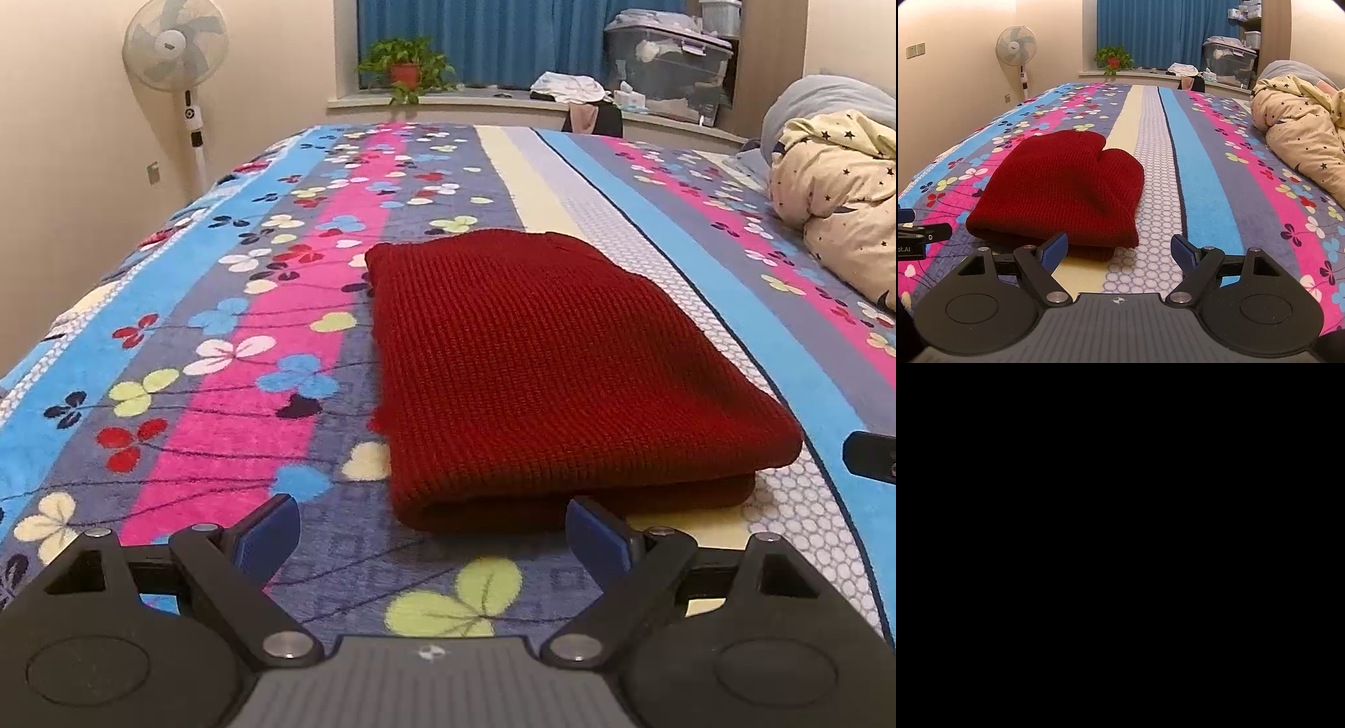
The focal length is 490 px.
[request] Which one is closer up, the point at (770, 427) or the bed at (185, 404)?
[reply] the point at (770, 427)
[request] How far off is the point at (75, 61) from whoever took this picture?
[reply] about 108.5 cm
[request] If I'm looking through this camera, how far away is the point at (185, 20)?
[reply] about 132.2 cm
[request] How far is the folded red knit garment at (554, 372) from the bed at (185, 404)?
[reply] about 28.7 cm
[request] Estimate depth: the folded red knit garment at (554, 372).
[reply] about 29.1 cm
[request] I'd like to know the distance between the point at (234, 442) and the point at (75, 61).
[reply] about 177.4 cm
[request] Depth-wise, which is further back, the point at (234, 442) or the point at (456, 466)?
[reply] the point at (234, 442)
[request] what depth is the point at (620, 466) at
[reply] about 25.0 cm
